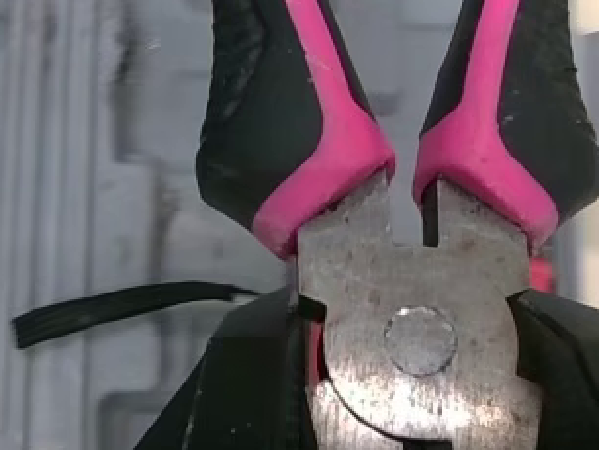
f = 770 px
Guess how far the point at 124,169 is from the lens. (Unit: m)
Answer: 0.179 m
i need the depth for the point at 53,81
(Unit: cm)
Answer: 17.7 cm
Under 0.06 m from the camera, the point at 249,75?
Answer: no
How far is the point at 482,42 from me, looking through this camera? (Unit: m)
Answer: 0.087 m
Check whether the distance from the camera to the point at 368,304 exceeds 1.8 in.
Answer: yes
